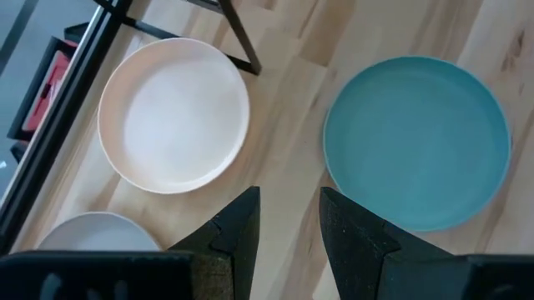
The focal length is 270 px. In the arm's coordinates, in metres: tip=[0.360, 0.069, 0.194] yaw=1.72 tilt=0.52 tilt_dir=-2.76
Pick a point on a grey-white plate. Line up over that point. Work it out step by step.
Grey-white plate: pixel (98, 231)
Spot straight below the gripper: (301, 196)
Gap right in the image ≈ -0.247 m
Gap up in the image ≈ -0.044 m
Image right, in the arm's axes = (cos(yaw), sin(yaw)) = (cos(1.72), sin(1.72)) = (-0.149, 0.989)
Image up, in the arm's axes = (-sin(yaw), cos(yaw)) = (-0.989, -0.149)
Move = gap right × image right + gap up × image up = -0.247 × (-0.149, 0.989) + (-0.044) × (-0.989, -0.149) = (0.080, -0.238) m
Target = tip + move = (0.360, 0.069) + (0.080, -0.238) = (0.440, -0.169) m
Length of the move = √(0.080² + (-0.238)²) = 0.251 m
Lined up before the move (within 0.02 m)? 0.251 ≥ 0.02, so no
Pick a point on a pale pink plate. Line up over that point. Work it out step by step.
Pale pink plate: pixel (173, 114)
Spot straight below the gripper: (301, 196)
Gap right in the image ≈ -0.156 m
Gap up in the image ≈ 0.100 m
Image right, in the arm's axes = (cos(yaw), sin(yaw)) = (cos(1.72), sin(1.72)) = (-0.149, 0.989)
Image up, in the arm's axes = (-sin(yaw), cos(yaw)) = (-0.989, -0.149)
Move = gap right × image right + gap up × image up = -0.156 × (-0.149, 0.989) + 0.100 × (-0.989, -0.149) = (-0.076, -0.169) m
Target = tip + move = (0.360, 0.069) + (-0.076, -0.169) = (0.284, -0.100) m
Length of the move = √((-0.076)² + (-0.169)²) = 0.185 m
Lined up before the move (within 0.02 m)? 0.185 ≥ 0.02, so no
